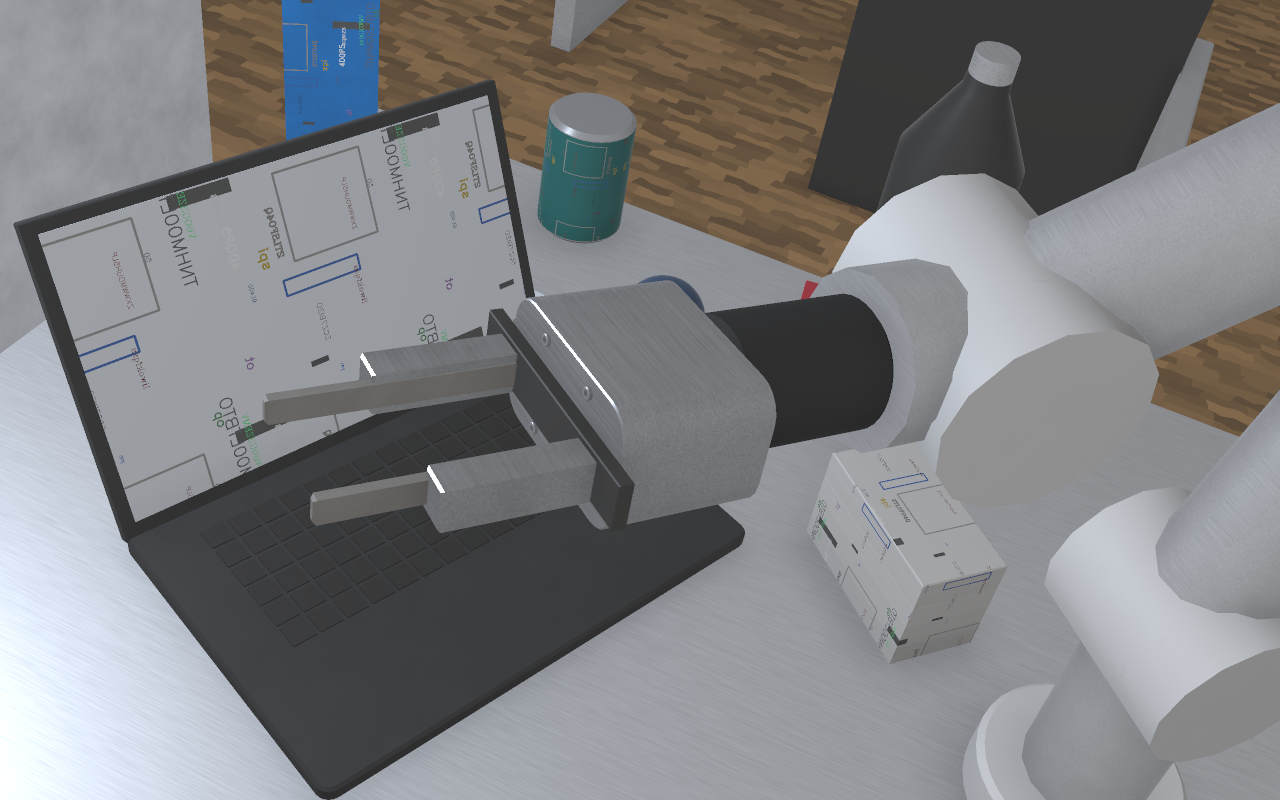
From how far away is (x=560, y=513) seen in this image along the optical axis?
3.085 ft

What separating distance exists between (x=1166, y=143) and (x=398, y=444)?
1482mm

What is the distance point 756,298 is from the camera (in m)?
1.174

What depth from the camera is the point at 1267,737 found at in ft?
2.966

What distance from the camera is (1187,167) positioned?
543 millimetres

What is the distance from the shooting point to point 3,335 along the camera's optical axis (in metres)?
1.257

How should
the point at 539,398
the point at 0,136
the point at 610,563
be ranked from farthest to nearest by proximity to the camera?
the point at 0,136 > the point at 610,563 > the point at 539,398

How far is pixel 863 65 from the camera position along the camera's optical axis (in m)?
2.433

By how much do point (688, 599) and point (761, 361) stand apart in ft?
1.450

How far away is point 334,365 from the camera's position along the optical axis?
3.088 feet

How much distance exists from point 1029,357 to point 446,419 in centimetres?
55.3

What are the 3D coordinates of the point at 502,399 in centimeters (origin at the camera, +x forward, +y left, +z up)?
(101.4, 10.2, 0.0)

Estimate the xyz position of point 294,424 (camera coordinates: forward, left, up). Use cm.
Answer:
(93.0, 23.4, -1.7)

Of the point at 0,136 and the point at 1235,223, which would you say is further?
the point at 0,136

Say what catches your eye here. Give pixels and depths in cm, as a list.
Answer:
- laptop (234, 489): 91.2 cm

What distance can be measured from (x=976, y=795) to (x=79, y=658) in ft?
1.773

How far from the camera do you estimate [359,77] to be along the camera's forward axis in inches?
44.12

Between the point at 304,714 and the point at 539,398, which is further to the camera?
the point at 304,714
